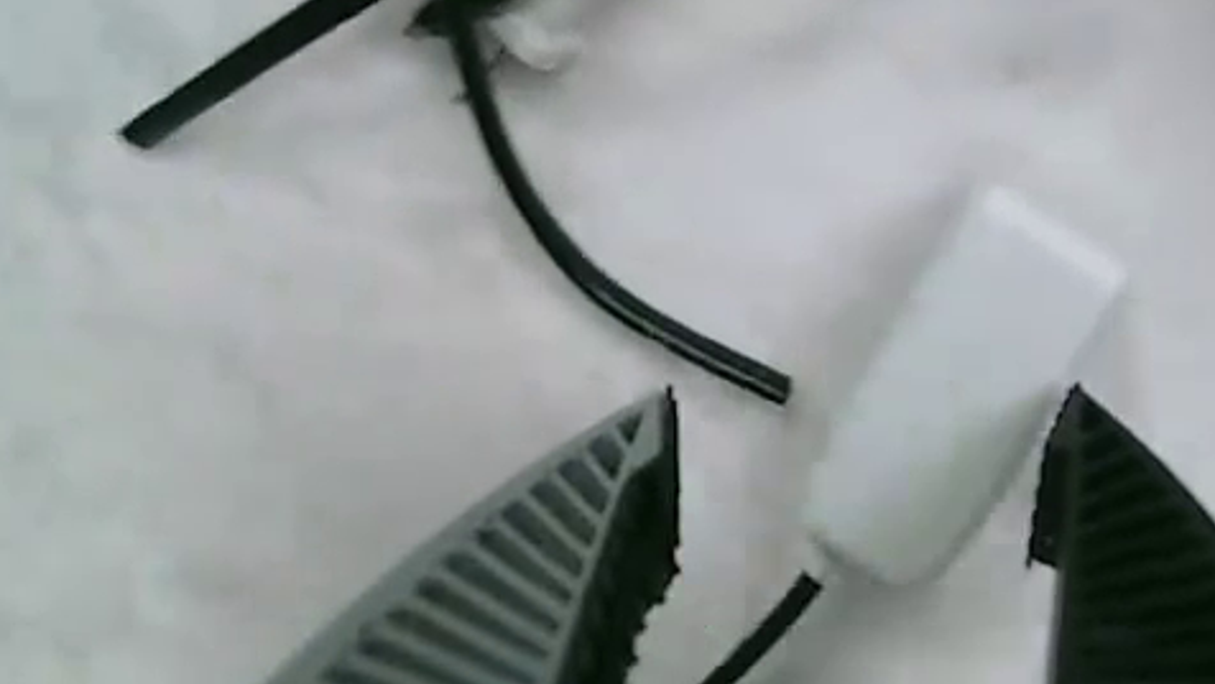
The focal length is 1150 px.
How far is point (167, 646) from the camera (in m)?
0.20
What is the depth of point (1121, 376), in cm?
15.2
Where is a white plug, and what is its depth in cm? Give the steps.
Position in the image: (971, 358)
Endpoints: (848, 564), (1061, 225)
Size in pixels = √((1061 - 848)² + (564 - 225)²) = 400 px
Actual size ≈ 5.6 cm
Distance from the camera = focal length × actual size / size in pixels = 1150 × 5.6 / 400 = 16.1 cm
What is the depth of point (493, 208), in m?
0.17
